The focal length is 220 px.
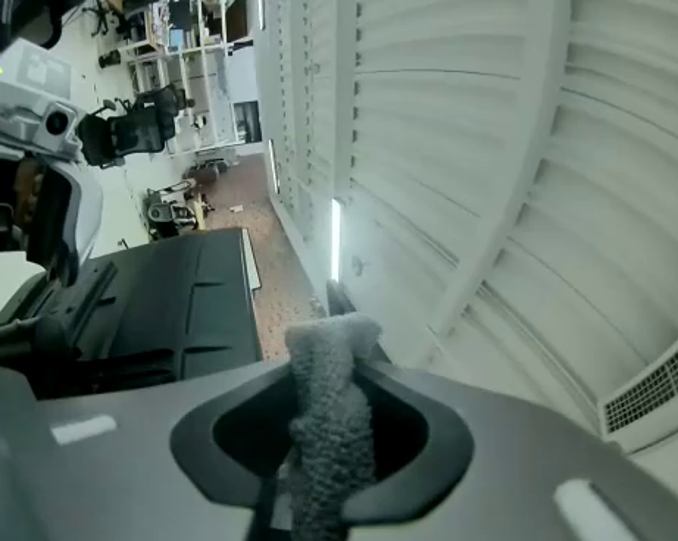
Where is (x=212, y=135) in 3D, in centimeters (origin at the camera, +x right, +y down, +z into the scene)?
(-266.7, -280.1, 375.9)

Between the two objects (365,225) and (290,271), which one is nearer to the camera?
(365,225)

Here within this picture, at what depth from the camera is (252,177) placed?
5.33 m

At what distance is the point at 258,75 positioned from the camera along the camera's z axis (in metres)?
3.37

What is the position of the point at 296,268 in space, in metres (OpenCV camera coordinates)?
(-0.748, -0.033, 3.858)

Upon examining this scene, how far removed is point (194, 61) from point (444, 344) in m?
5.94

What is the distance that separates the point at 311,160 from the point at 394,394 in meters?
3.82

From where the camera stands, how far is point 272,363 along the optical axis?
0.320ft

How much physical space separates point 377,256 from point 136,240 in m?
3.41

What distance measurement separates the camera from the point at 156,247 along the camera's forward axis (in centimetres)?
48.9

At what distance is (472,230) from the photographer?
1.21 m

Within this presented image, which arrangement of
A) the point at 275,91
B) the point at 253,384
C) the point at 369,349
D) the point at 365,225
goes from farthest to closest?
the point at 275,91 > the point at 365,225 > the point at 369,349 > the point at 253,384

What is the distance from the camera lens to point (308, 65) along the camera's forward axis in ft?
7.94

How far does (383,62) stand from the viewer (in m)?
1.31

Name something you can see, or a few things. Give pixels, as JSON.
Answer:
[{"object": "cloth", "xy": [327, 437]}]

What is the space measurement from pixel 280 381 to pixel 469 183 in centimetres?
141.0

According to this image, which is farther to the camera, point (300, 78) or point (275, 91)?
point (275, 91)

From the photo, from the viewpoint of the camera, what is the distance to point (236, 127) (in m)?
3.89
